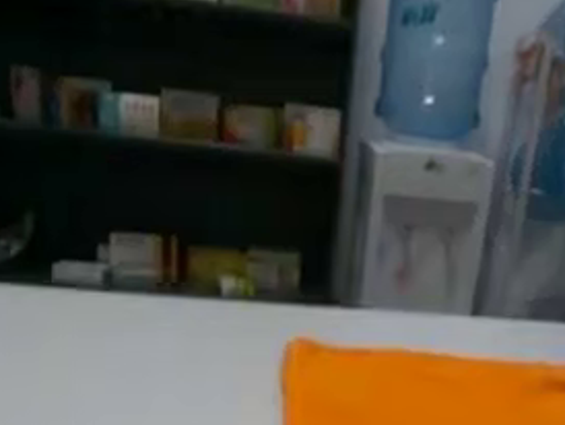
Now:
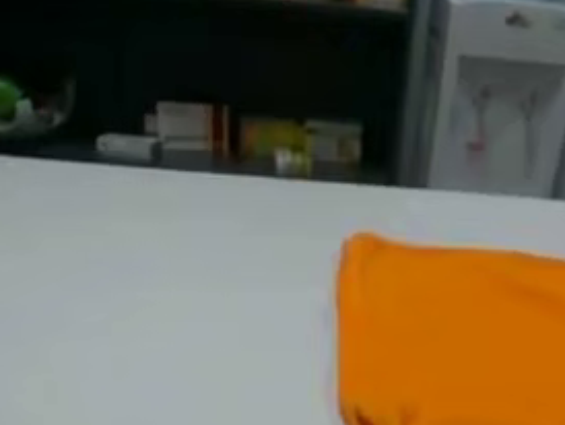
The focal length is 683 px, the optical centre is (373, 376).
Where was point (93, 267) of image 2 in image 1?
[76, 372]
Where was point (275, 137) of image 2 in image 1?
[220, 264]
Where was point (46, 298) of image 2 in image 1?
[40, 395]
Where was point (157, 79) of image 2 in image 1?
[111, 212]
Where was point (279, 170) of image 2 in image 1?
[224, 292]
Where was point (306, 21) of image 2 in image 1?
[249, 165]
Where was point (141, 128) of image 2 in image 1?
[93, 256]
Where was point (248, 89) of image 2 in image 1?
[196, 222]
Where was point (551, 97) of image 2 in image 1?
[466, 230]
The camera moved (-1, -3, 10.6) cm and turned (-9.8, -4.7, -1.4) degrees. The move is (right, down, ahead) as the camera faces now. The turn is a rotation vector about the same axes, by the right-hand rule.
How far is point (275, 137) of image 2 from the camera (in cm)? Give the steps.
Match in image 1: (220, 264)
Lens distortion: small
With the camera's turn undone = (220, 264) rotated by (9.8, 4.7, 1.4) degrees = (277, 139)
Parallax in x = 277 - 275 = 2 px, too small to triangulate
Depth ≈ 171.6 cm
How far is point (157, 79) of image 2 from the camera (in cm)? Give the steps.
Match in image 1: (111, 212)
Lens distortion: small
With the camera's turn undone = (111, 212) rotated by (9.8, 4.7, 1.4) degrees = (166, 82)
Parallax in x = 166 - 157 = 9 px, too small to triangulate
Depth ≈ 173.1 cm
